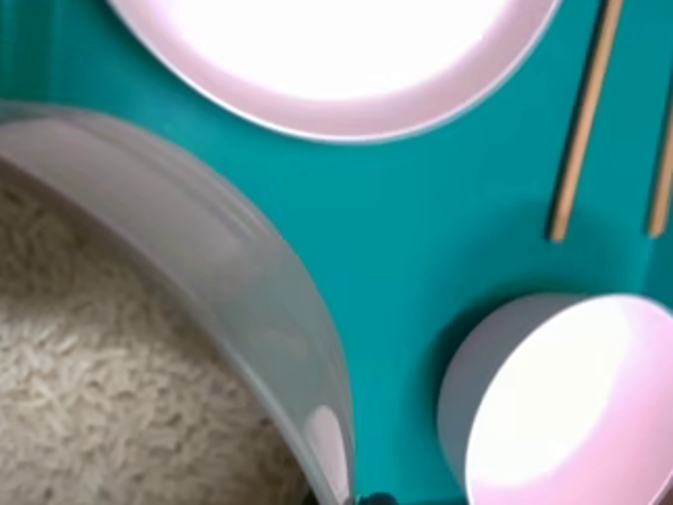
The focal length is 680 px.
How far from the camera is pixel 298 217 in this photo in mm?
263

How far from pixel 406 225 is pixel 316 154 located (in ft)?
0.159

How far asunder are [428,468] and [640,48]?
21.2 centimetres

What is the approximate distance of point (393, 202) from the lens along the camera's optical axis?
10.83 inches

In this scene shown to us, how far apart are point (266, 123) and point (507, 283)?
0.443 feet

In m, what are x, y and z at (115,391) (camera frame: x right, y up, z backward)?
(-0.042, -0.027, -0.129)

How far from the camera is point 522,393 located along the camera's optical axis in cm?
30.5

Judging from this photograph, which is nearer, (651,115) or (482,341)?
(482,341)

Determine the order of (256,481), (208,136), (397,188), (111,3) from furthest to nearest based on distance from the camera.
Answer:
(397,188), (208,136), (111,3), (256,481)

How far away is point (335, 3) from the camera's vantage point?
0.815 ft

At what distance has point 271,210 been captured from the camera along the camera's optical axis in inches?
10.21

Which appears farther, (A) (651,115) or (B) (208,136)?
(A) (651,115)

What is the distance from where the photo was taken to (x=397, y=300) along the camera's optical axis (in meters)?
0.284

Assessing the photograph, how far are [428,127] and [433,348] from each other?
0.099 metres

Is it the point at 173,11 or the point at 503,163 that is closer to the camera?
the point at 173,11

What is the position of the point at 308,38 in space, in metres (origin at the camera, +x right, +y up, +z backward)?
(-0.010, 0.077, -0.247)

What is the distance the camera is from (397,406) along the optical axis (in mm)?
295

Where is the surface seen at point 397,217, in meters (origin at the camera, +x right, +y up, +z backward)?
(0.025, 0.014, -0.277)

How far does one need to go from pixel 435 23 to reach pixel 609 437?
0.207 metres

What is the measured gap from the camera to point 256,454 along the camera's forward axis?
125mm

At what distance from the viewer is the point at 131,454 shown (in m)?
0.132

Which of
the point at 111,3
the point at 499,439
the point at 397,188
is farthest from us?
the point at 499,439

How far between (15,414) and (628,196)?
27.7cm
